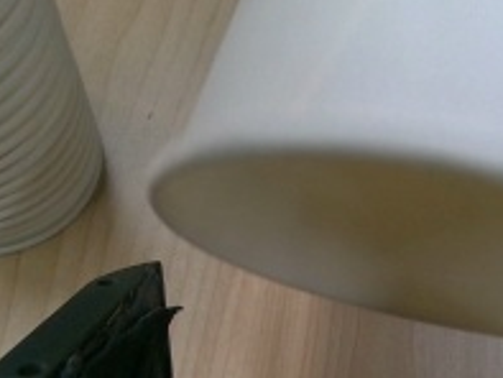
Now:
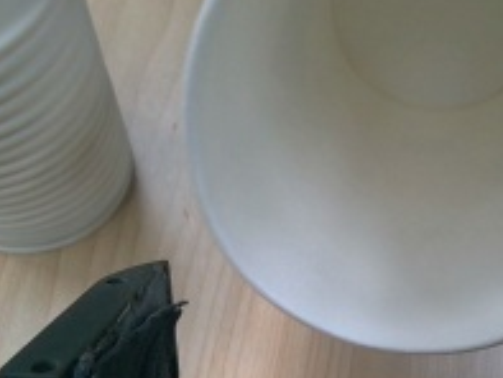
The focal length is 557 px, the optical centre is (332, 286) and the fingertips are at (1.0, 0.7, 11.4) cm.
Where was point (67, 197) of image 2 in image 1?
[27, 191]
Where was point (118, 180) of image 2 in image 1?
[86, 173]
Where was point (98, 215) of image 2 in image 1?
[63, 214]
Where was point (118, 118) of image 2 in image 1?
[85, 105]
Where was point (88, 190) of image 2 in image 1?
[51, 183]
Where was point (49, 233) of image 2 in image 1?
[6, 234]
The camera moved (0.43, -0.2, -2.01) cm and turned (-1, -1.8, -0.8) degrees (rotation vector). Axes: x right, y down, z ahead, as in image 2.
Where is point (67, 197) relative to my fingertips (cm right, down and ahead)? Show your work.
Same point in image 1: (27, 191)
Lens distortion: small
Without the rotation = (27, 191) rotated by (1, 1.8, 0.8) degrees = (50, 179)
Shift in y = 179 - 197 = -18 px
Pixels from centre = 179 - 286 = -107 px
Depth = (focal length * move down - pixels from centre * move ahead) / shift = (557 * (-0.2) - (-107) * (-2.01)) / (-18) = (-111.4 - 215.07) / (-18) = -326.47 / (-18) = 18.1 cm
Right of the camera = (x - centre x) * depth / focal length = (67 - 332) * 18.1 / 557 = -8.6 cm
Down from the camera = (y - centre y) * depth / focal length = (197 - 286) * 18.1 / 557 = -2.9 cm
Offset = (right, down, depth) - fingertips = (-8.6, -2.9, 18.1) - (1.0, 0.7, 11.4) = (-9.6, -3.6, 6.7) cm
Between the fingers? no
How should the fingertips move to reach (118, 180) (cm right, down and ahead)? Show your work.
Same point in image 1: (86, 173)
Lens distortion: small
Without the rotation = (86, 173) rotated by (1, 1.8, 0.8) degrees = (107, 161)
Shift in y = 161 - 180 = -19 px
Pixels from centre = 161 - 286 = -125 px
Depth = (focal length * move down - pixels from centre * move ahead) / shift = (557 * (-0.2) - (-125) * (-2.01)) / (-19) = (-111.4 - 251.25) / (-19) = -362.65 / (-19) = 19.1 cm
Right of the camera = (x - centre x) * depth / focal length = (118 - 332) * 19.1 / 557 = -7.3 cm
Down from the camera = (y - centre y) * depth / focal length = (180 - 286) * 19.1 / 557 = -3.6 cm
Offset = (right, down, depth) - fingertips = (-7.3, -3.6, 19.1) - (1.0, 0.7, 11.4) = (-8.3, -4.3, 7.7) cm
Between the fingers? no
